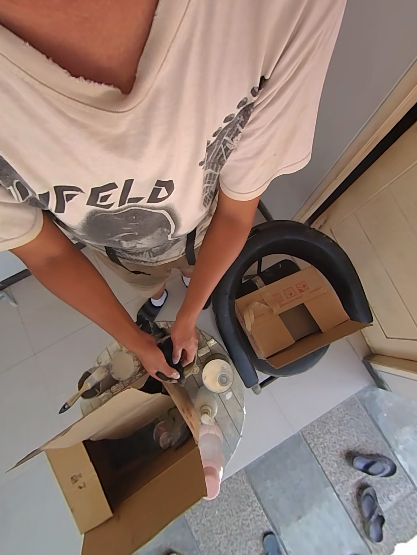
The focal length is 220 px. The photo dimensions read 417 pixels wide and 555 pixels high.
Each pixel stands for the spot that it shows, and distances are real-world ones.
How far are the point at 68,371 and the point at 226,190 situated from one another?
5.907 feet

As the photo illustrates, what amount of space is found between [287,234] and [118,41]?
2.463 feet

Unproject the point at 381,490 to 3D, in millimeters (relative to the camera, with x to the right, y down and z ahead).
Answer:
(1029, 1269, 1310)

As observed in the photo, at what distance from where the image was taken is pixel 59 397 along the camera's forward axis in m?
1.496

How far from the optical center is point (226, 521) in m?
1.275

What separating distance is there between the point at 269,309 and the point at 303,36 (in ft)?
2.485

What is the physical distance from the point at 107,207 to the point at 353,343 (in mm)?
1689

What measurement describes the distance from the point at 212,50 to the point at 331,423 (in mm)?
1812

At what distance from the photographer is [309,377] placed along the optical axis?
4.742 feet

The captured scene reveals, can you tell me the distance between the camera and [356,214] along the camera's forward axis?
45.45 inches

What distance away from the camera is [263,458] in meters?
1.356

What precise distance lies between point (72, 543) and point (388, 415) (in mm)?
2159

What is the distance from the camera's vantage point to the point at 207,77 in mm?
180

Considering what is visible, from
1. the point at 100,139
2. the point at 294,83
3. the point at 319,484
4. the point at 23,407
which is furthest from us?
the point at 23,407

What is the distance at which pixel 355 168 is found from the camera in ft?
2.911

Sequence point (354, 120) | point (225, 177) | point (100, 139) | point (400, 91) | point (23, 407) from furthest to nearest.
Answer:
point (23, 407) → point (354, 120) → point (400, 91) → point (225, 177) → point (100, 139)

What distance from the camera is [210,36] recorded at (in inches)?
6.33

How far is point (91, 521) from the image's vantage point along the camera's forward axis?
0.557 meters

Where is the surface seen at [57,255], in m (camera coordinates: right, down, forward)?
(-0.258, -0.037, 0.377)

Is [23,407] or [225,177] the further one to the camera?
[23,407]

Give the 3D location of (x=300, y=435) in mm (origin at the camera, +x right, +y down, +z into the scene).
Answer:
(564, 972, 1355)

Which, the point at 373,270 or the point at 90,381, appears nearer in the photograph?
the point at 90,381

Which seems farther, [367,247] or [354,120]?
[367,247]
